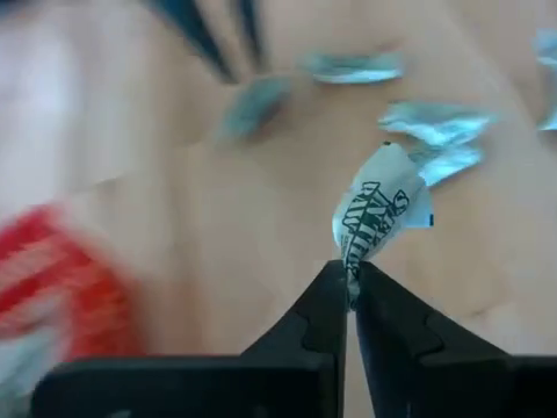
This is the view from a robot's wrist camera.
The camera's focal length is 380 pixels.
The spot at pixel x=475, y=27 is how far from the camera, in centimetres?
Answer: Its depth is about 19.0 cm.
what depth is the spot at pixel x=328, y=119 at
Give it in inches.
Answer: I'd estimate 7.8 in.
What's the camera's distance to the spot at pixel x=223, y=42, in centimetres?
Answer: 25.7 cm, roughly.
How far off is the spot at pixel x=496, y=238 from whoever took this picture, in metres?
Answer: The spot at pixel x=496, y=238 sits about 0.144 m away.
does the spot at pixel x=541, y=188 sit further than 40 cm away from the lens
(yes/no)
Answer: No.
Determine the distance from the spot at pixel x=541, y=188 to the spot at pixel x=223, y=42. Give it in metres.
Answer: ~0.210 m
